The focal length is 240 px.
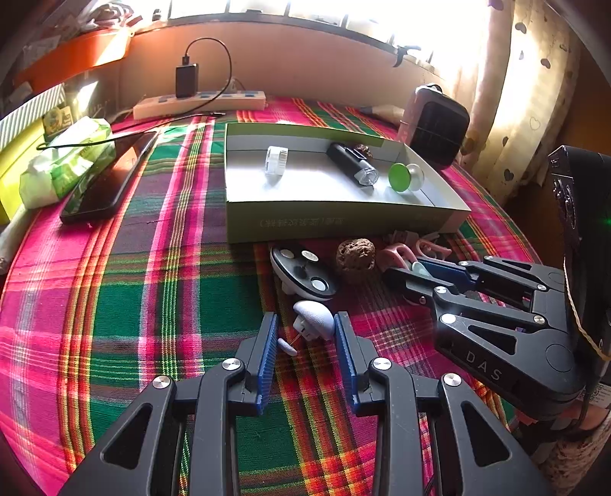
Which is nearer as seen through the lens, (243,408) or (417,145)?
(243,408)

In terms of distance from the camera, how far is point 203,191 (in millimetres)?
187

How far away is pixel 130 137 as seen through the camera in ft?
0.714

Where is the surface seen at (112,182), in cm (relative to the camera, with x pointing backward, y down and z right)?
(-16.2, -7.4, -18.6)

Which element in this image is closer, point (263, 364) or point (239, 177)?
point (263, 364)

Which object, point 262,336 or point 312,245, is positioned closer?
point 262,336

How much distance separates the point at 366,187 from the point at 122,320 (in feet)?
0.815

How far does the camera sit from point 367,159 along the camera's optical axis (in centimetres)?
25.9

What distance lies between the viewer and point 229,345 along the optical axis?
11.5cm

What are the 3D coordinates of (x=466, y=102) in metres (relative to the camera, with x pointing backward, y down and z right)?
(-0.393, -0.401, 0.409)

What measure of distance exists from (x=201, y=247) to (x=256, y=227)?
1.63 inches

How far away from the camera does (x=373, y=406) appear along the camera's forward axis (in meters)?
0.064

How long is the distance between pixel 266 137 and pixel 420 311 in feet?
0.753

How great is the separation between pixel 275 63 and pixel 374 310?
22.10 inches

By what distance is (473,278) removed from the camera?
0.126m

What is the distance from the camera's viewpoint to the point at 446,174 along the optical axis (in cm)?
35.7

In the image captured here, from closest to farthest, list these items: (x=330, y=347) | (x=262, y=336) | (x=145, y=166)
(x=262, y=336) < (x=330, y=347) < (x=145, y=166)

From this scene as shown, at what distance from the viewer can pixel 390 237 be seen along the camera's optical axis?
0.185m

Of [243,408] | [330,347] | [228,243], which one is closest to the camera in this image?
[243,408]

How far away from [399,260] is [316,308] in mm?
74

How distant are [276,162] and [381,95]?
52.2 centimetres

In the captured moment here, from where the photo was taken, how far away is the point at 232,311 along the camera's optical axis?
12.8 centimetres

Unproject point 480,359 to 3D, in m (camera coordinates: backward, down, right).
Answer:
(-0.072, 0.042, 0.074)
